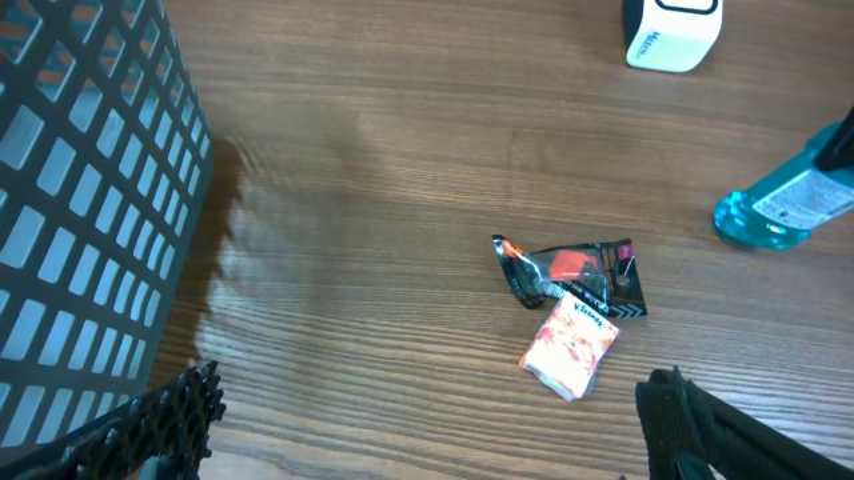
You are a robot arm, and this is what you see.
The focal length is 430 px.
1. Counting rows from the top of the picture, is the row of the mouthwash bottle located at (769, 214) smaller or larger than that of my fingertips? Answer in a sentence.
The row number is smaller for the mouthwash bottle located at (769, 214).
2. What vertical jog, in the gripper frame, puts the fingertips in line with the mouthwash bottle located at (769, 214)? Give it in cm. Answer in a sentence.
The gripper's vertical error to the mouthwash bottle located at (769, 214), expressed in its own frame, is 7.2 cm down.
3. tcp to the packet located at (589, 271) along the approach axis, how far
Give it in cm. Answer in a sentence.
For the fingertips to be even with the packet located at (589, 271), the arm must advance 26.2 cm.
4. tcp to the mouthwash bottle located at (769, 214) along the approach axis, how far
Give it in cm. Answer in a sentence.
For the fingertips to be even with the mouthwash bottle located at (769, 214), the arm must advance 28.0 cm.
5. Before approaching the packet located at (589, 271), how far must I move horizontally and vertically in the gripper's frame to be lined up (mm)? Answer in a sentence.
The alignment correction needed for the packet located at (589, 271) in the gripper frame is 142 mm to the right and 120 mm down.
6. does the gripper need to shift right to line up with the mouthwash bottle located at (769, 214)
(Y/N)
Y
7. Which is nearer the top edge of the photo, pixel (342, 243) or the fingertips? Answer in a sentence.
Pixel (342, 243) is nearer the top of the photo than the fingertips.
